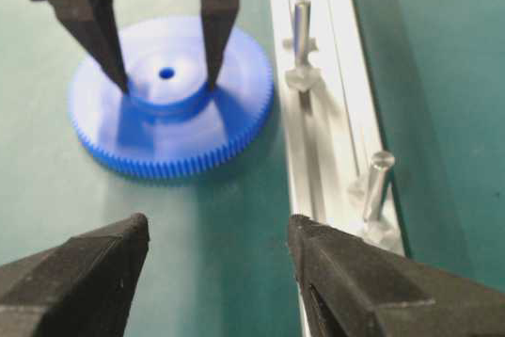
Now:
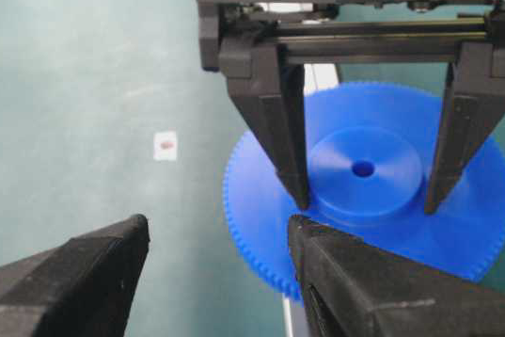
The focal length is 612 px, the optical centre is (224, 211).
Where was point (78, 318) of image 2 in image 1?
on the gripper
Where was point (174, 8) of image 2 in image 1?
out of view
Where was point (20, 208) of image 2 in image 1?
[19, 165]
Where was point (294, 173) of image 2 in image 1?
moved
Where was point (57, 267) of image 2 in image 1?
on the gripper
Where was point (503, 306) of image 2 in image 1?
on the gripper
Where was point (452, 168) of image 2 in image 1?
moved
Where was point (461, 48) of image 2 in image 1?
moved
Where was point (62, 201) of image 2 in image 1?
[63, 159]
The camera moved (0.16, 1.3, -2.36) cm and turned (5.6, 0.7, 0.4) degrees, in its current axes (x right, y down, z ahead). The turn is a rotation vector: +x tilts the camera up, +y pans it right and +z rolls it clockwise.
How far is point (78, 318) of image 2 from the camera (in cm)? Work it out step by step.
Match in image 1: it moves with the camera, so can't triangulate
Depth: about 10.1 cm
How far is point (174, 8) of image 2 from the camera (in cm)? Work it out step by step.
Match in image 1: out of view, so can't triangulate
Depth: about 60.4 cm
